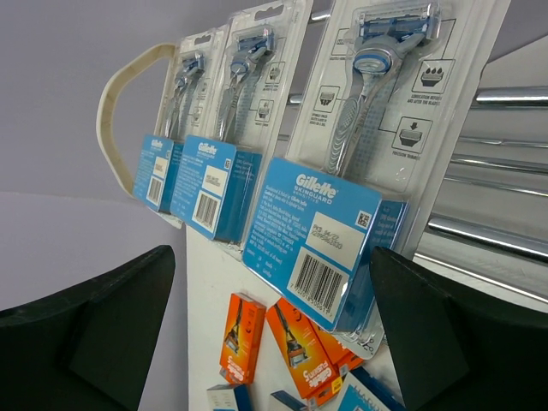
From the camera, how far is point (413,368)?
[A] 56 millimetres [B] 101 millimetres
B
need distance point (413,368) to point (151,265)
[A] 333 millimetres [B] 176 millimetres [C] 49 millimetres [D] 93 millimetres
D
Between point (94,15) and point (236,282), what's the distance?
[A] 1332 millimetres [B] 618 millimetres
B
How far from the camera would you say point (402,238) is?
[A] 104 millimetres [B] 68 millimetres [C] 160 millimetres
C
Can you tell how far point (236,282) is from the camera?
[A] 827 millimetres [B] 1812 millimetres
A
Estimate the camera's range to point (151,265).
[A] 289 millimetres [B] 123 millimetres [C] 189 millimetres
B
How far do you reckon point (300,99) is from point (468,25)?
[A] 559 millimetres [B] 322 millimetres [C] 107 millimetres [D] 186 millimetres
C
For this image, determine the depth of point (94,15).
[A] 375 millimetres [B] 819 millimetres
A
